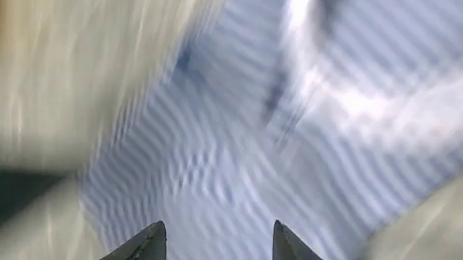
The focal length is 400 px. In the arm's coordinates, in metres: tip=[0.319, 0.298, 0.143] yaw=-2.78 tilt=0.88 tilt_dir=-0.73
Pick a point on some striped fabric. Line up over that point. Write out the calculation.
Striped fabric: pixel (358, 72)
Spot straight below the gripper: (322, 189)
Gap right in the picture ≈ 0.021 m
Gap up in the picture ≈ 0.074 m
Picture right, in the arm's axes = (cos(yaw), sin(yaw)) = (cos(-2.78), sin(-2.78)) = (-0.935, -0.354)
Picture up, in the arm's axes = (-sin(yaw), cos(yaw)) = (0.354, -0.935)
Move = gap right * picture right + gap up * picture up = 0.021 * (-0.935, -0.354) + 0.074 * (0.354, -0.935) = (0.007, -0.077) m
Target = tip + move = (0.319, 0.298) + (0.007, -0.077) = (0.326, 0.221) m
Distance to move = sqrt(0.007^2 + (-0.077)^2) = 0.077 m
Already lined up (within 0.02 m)? 0.077 >= 0.02, so no
